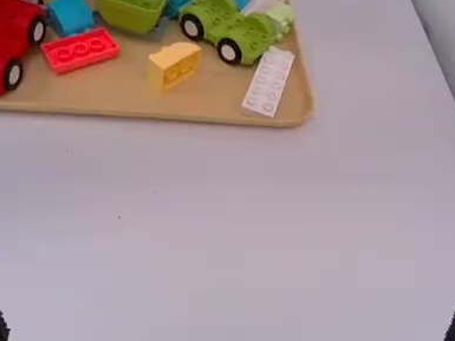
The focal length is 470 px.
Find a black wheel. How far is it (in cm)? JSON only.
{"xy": [193, 28], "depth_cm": 47.4}
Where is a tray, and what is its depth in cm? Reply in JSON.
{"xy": [105, 90], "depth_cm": 42.2}
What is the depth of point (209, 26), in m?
0.47
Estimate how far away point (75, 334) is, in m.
0.30
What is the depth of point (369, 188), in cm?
41.7
